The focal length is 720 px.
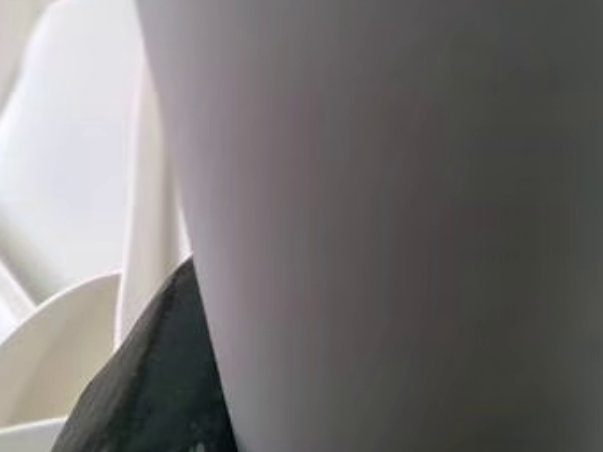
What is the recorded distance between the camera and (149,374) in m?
0.065

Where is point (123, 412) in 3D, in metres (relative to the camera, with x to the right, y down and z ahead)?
(-0.015, 0.015, 0.062)

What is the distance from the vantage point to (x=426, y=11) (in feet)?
0.145

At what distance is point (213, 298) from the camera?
5.9 centimetres

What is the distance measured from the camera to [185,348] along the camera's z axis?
0.066 m

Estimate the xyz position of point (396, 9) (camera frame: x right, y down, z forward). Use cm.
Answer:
(0.6, -1.4, 4.5)

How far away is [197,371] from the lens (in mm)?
65

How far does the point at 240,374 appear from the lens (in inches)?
2.37

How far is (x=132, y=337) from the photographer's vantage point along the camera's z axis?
2.79 inches

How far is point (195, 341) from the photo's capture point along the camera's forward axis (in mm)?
67

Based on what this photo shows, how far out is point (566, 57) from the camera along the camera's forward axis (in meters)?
0.045

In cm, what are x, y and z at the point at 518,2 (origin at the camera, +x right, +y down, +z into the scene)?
(1.3, -1.4, 4.3)
